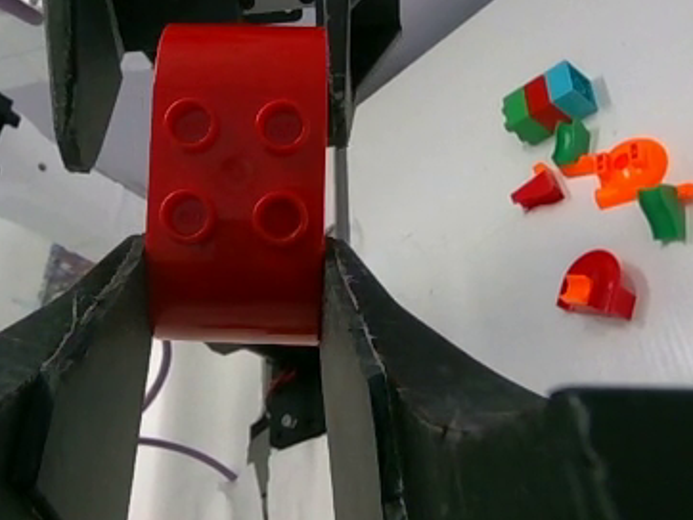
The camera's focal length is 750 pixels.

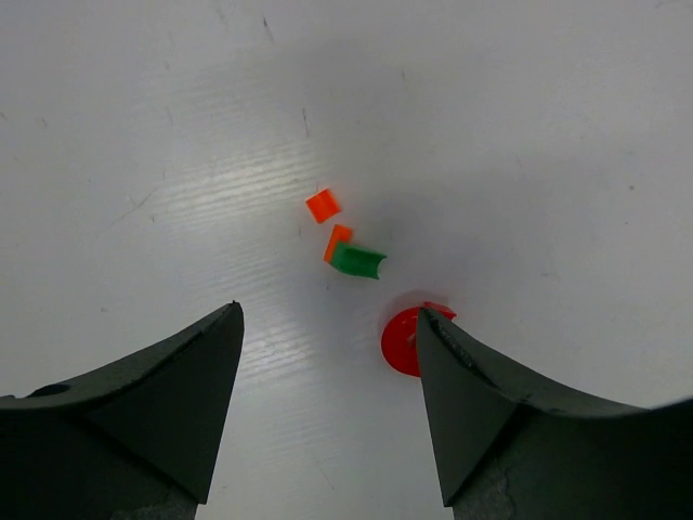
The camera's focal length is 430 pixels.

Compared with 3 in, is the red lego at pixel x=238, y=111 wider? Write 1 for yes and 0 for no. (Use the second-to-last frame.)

0

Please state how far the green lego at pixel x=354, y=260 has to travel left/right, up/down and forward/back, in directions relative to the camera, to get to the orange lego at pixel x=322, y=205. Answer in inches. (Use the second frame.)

Left by 0.7 in, up by 1.3 in and forward by 0.2 in

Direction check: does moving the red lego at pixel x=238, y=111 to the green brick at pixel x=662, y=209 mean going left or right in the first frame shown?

Right

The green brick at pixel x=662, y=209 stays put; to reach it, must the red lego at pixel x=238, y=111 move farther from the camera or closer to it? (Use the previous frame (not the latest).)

Farther

